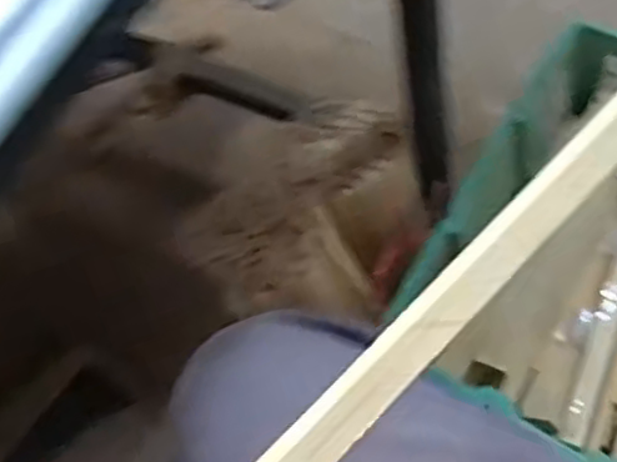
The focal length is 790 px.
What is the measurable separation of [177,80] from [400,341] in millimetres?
845

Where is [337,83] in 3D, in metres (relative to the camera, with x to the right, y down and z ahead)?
(0.048, -0.218, 1.172)

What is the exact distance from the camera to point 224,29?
137.0 cm

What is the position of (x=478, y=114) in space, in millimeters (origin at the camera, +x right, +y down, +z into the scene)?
(267, -182, 1199)

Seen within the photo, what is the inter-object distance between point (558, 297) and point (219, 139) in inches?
20.74

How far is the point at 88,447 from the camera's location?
0.68 metres

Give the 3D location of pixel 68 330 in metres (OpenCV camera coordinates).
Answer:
(-0.196, 0.084, 0.723)

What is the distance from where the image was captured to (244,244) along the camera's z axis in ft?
2.51

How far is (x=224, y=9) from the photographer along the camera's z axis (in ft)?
4.49

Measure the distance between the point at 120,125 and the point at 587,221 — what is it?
2.156 feet

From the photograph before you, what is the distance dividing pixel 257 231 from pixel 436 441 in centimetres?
41.3

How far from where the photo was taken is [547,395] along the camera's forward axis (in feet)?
2.77

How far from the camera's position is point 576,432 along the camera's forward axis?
0.84 meters

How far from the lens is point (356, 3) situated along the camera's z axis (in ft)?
4.58

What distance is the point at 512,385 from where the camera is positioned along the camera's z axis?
858 mm

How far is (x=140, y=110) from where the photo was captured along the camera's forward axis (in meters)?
1.18
